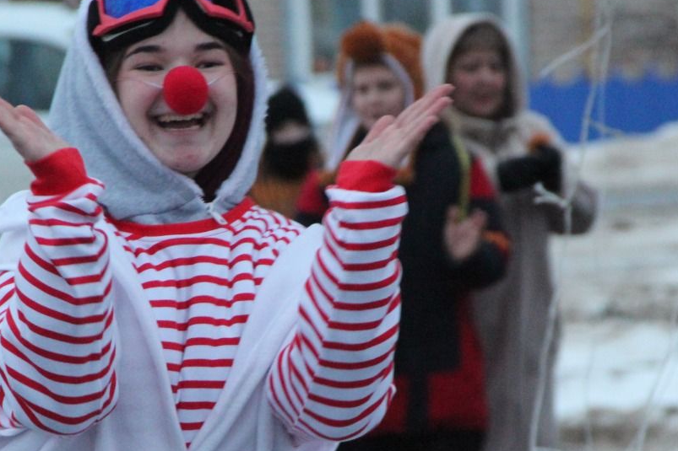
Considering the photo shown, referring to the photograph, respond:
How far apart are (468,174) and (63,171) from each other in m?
6.47

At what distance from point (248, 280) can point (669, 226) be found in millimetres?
25748

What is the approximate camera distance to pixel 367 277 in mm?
5550

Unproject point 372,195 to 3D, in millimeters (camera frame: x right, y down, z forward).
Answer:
(47, -41, 5580)

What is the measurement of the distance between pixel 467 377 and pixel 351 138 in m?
0.89

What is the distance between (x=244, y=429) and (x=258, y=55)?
76 centimetres

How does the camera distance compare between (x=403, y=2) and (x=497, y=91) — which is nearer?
(x=497, y=91)

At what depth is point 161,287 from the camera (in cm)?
589

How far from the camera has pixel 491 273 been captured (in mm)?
11562

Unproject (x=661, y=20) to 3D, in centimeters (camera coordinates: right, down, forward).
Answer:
(351, -223, 4323)

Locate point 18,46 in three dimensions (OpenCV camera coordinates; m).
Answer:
(-2.18, -1.22, 27.14)

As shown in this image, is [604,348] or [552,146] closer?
[552,146]

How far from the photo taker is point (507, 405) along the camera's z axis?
1229cm

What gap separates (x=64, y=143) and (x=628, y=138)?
3064 centimetres

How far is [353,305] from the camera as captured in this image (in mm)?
5569

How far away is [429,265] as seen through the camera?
38.1 feet

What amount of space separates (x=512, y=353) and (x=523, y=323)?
4.7 inches

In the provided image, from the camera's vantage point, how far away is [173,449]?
5698 mm

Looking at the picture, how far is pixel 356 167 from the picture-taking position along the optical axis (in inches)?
223

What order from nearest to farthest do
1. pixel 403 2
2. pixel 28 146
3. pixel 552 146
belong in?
pixel 28 146 < pixel 552 146 < pixel 403 2

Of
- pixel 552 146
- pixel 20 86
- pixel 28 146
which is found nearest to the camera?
pixel 28 146

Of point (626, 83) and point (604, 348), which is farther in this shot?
point (626, 83)

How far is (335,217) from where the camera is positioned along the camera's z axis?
558 cm
